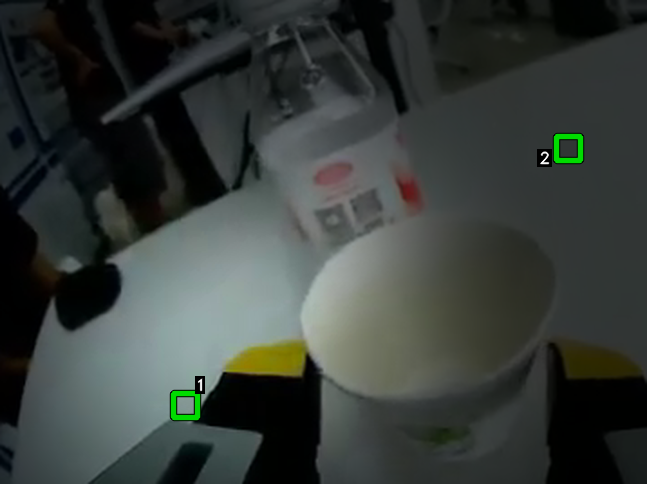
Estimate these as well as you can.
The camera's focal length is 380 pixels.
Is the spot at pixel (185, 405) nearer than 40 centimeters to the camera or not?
Yes
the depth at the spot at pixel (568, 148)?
Around 24.9 centimeters
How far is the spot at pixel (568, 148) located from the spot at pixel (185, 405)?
Around 33.2 centimeters
